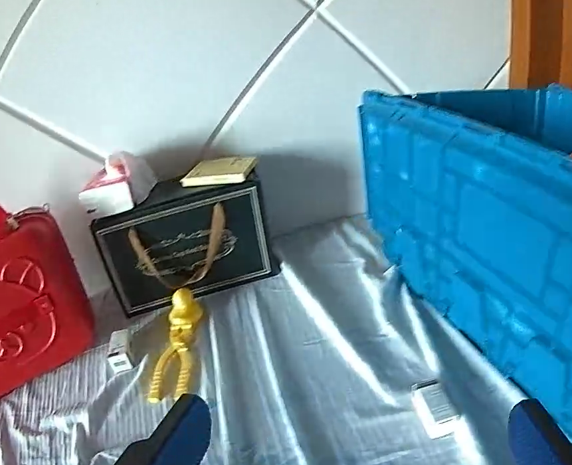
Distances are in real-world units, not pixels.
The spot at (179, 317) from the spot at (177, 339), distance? 39 millimetres
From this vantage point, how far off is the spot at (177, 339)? 577 millimetres
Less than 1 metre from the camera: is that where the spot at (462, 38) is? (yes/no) yes
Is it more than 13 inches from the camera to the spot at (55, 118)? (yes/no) yes
